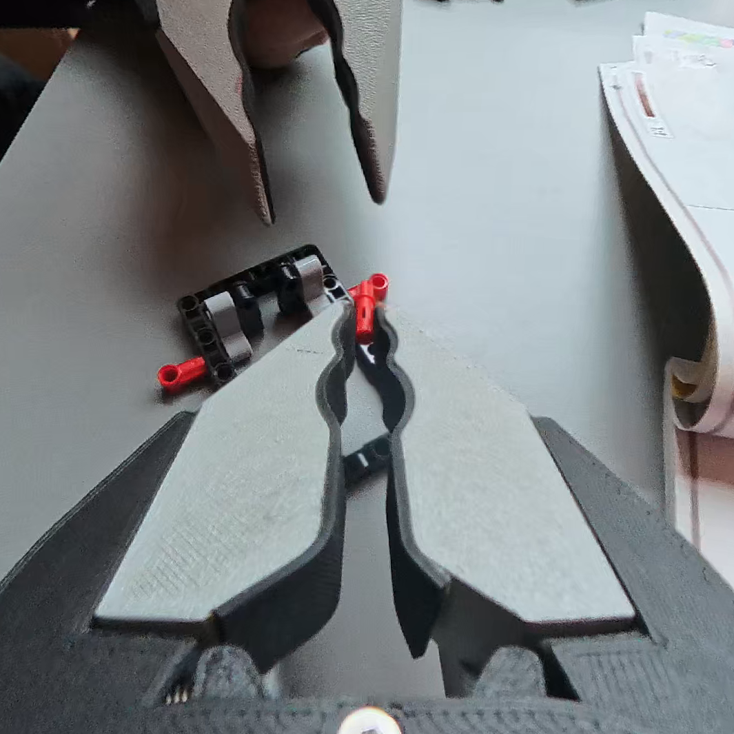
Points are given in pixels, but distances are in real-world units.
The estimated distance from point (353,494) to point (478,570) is 10.4 cm.
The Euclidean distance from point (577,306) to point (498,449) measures 13.8 cm.
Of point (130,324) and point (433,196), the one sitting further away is point (433,196).
